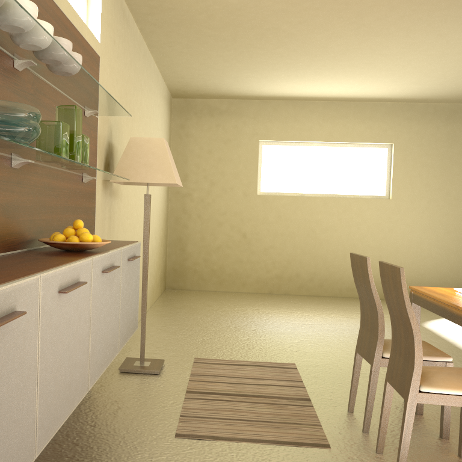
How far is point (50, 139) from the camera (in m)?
2.196
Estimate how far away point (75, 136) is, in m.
2.378
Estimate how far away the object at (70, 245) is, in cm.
251.3
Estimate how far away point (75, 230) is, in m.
2.425
